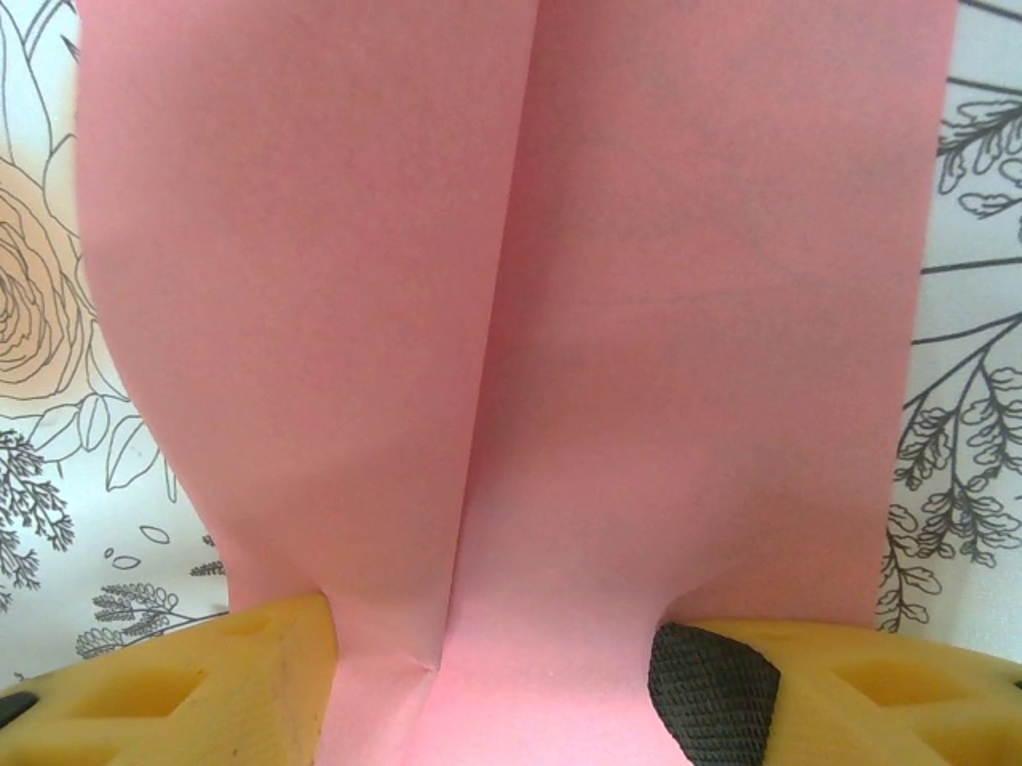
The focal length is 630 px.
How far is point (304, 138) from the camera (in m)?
0.072
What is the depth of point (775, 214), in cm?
6.5
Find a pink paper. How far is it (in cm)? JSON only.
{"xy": [296, 182], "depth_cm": 7.4}
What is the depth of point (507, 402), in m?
0.079
